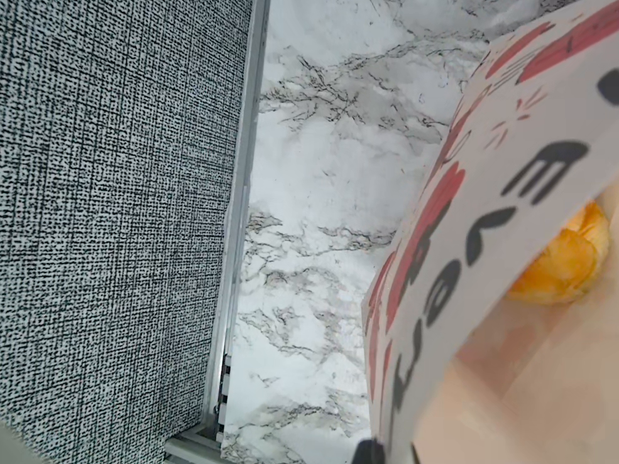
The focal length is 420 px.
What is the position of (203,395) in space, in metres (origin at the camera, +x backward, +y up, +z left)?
(-0.511, -0.174, 0.114)

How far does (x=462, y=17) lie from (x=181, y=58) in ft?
0.873

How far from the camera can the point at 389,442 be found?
3.12 inches

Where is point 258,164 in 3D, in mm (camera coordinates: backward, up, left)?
(-421, 61, 45)

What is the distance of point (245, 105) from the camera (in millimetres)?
458

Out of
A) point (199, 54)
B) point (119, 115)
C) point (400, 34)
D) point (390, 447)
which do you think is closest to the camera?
point (390, 447)

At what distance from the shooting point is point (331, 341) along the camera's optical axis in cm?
38.3

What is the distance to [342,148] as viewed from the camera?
380 millimetres

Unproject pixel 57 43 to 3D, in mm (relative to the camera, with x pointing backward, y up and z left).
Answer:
(-336, 129, 178)

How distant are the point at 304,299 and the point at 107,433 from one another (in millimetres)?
207

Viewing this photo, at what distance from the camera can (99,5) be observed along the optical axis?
0.357 metres

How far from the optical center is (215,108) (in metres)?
0.473

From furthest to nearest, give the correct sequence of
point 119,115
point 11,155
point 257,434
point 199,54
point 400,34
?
point 199,54
point 257,434
point 119,115
point 400,34
point 11,155

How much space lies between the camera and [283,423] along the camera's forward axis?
0.405 meters

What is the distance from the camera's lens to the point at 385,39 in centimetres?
36.0

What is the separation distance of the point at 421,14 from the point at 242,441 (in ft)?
1.327

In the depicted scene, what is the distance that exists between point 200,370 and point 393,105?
1.131ft

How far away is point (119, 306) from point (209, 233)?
11.6cm

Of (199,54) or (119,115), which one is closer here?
(119,115)

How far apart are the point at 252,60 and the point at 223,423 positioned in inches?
13.90

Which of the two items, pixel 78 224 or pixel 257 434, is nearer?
pixel 78 224

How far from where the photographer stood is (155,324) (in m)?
0.443
